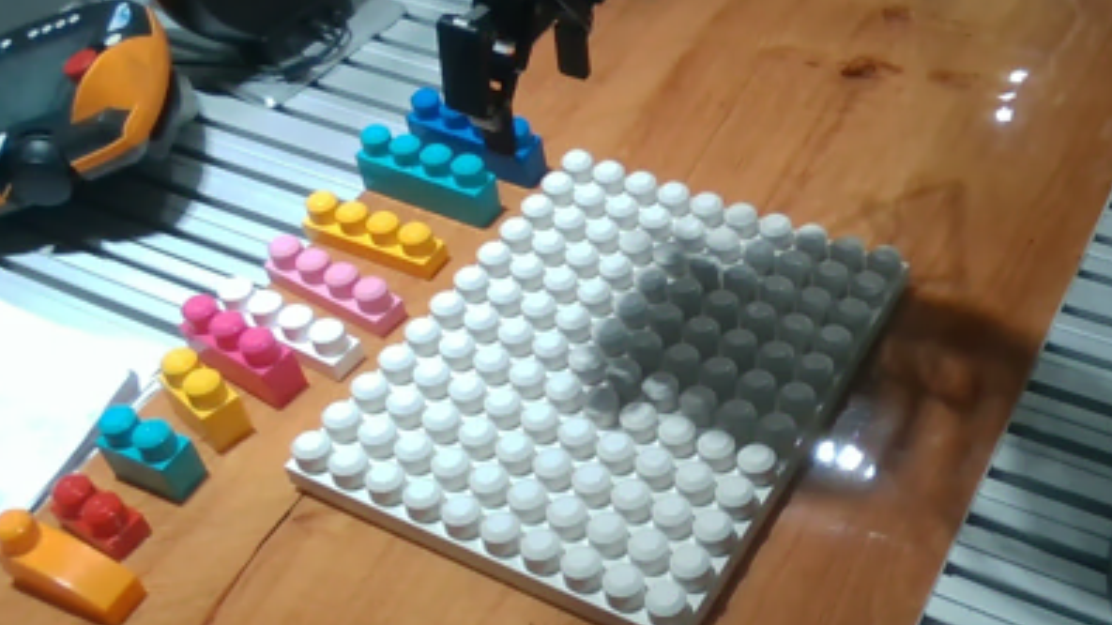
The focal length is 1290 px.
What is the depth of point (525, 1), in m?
0.753
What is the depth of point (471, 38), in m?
0.721
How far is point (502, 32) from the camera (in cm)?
75.1
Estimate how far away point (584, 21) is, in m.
0.822
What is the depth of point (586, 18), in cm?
82.4
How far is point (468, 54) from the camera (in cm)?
72.9
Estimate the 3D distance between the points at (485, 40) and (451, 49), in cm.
2.1
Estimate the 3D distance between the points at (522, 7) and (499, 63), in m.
0.035
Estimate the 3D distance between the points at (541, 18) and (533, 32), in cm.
1.0
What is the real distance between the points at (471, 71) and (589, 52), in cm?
12.8
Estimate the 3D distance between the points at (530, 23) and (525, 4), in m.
0.012
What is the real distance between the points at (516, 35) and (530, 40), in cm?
0.9
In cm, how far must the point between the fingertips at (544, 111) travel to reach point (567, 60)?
4.5
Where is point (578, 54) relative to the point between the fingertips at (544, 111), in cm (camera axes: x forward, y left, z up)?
1.2, -2.0, 4.0
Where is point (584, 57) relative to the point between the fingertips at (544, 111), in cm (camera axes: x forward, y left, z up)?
1.2, -2.4, 3.8
